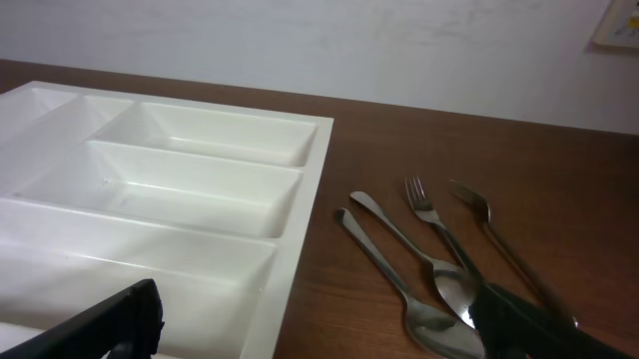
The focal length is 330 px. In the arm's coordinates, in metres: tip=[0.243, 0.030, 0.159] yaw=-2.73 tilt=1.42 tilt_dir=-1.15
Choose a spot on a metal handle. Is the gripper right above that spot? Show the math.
Metal handle: pixel (344, 218)
Spot straight below the gripper: below the image
Offset right in the image ≈ 0.027 m
Offset up in the image ≈ 0.212 m
Image right, in the arm's axes = (cos(yaw), sin(yaw)) = (cos(-2.73), sin(-2.73)) = (-0.916, -0.400)
Image up, in the arm's axes = (-sin(yaw), cos(yaw)) = (0.400, -0.916)
Move = offset right × image right + offset up × image up = 0.027 × (-0.916, -0.400) + 0.212 × (0.400, -0.916) = (0.060, -0.205) m
Target = tip + move = (0.243, 0.030) + (0.060, -0.205) = (0.303, -0.175) m
Distance to move = √(0.060² + (-0.205)²) = 0.214 m
Lined up (within 0.02 m)? 0.214 ≥ 0.02, so no
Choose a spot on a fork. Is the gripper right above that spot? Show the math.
Fork: pixel (422, 207)
Spot straight below the gripper: below the image
Offset right in the image ≈ 0.118 m
Offset up in the image ≈ 0.236 m
Image right, in the arm's axes = (cos(yaw), sin(yaw)) = (cos(-2.73), sin(-2.73)) = (-0.916, -0.400)
Image up, in the arm's axes = (-sin(yaw), cos(yaw)) = (0.400, -0.916)
Move = offset right × image right + offset up × image up = 0.118 × (-0.916, -0.400) + 0.236 × (0.400, -0.916) = (-0.014, -0.263) m
Target = tip + move = (0.243, 0.030) + (-0.014, -0.263) = (0.229, -0.233) m
Distance to move = √((-0.014)² + (-0.263)²) = 0.263 m
Lined up (within 0.02 m)? 0.263 ≥ 0.02, so no
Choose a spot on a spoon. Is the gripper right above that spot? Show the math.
Spoon: pixel (437, 332)
Spot straight below the gripper: below the image
Offset right in the image ≈ 0.094 m
Offset up in the image ≈ 0.088 m
Image right, in the arm's axes = (cos(yaw), sin(yaw)) = (cos(-2.73), sin(-2.73)) = (-0.916, -0.400)
Image up, in the arm's axes = (-sin(yaw), cos(yaw)) = (0.400, -0.916)
Move = offset right × image right + offset up × image up = 0.094 × (-0.916, -0.400) + 0.088 × (0.400, -0.916) = (-0.051, -0.118) m
Target = tip + move = (0.243, 0.030) + (-0.051, -0.118) = (0.192, -0.088) m
Distance to move = √((-0.051)² + (-0.118)²) = 0.129 m
Lined up (within 0.02 m)? 0.129 ≥ 0.02, so no
